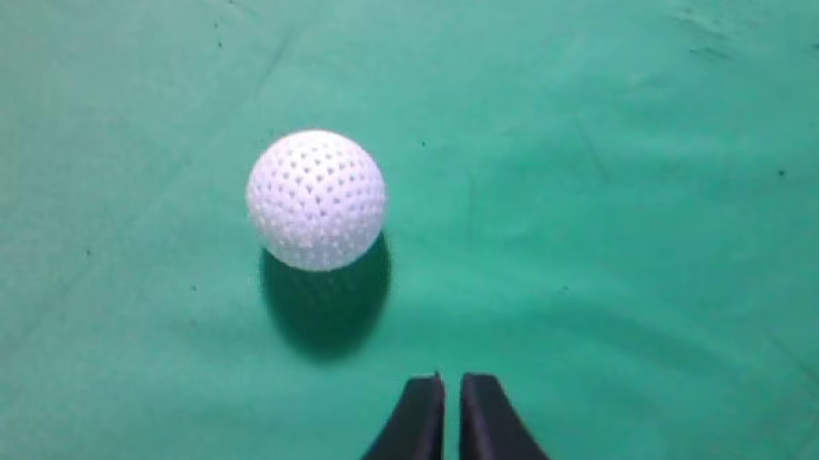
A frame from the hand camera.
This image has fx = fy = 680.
Input: To grab the ball at (x=316, y=189), do I steer left or right? Return JSON.
Output: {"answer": "left"}
Input: Would the jaws have to travel up or down in the wrist-cam image to be aimed directly at the ball at (x=316, y=189)? Return JSON.
Output: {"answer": "up"}
Input: The ball at (x=316, y=189): still ahead of the fingertips after they advance 13 cm in the direction they face? Return JSON.
Output: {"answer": false}
